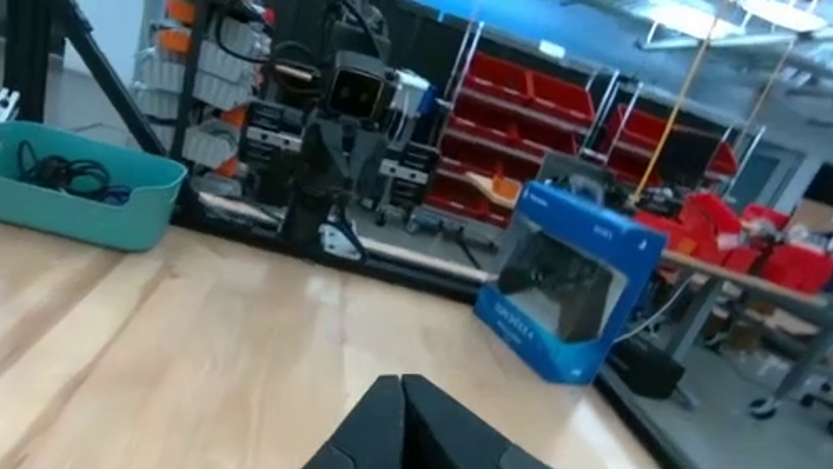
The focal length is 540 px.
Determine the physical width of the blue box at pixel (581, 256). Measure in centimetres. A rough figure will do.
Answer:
It's about 16 centimetres across.
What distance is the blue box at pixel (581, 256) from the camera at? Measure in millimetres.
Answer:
It's 553 millimetres away.
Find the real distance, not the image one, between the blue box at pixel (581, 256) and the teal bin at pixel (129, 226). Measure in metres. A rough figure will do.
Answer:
Straight line: 0.46 metres.
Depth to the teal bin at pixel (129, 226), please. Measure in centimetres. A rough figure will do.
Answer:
Maybe 54 centimetres.
